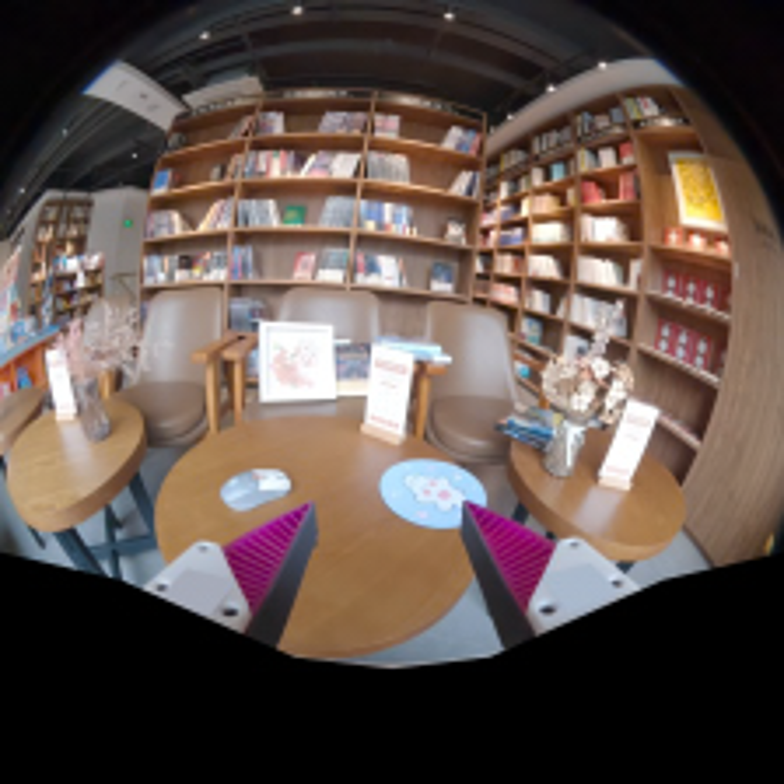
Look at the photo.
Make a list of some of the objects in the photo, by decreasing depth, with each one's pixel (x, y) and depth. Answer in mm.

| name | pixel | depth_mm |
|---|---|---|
| book | [442, 278] | 2143 |
| book | [306, 260] | 2062 |
| book | [292, 215] | 1876 |
| wooden bookshelf | [446, 145] | 1598 |
| brown leather chair | [474, 390] | 1356 |
| brown leather chair | [355, 316] | 1257 |
| book | [351, 358] | 1198 |
| white framed picture | [295, 362] | 1072 |
| brown leather chair | [176, 390] | 1014 |
| white sign with wooden base | [390, 383] | 680 |
| glass vase | [561, 453] | 604 |
| white sign with wooden base | [621, 463] | 570 |
| round blue mouse pad | [421, 491] | 546 |
| computer mouse | [253, 488] | 441 |

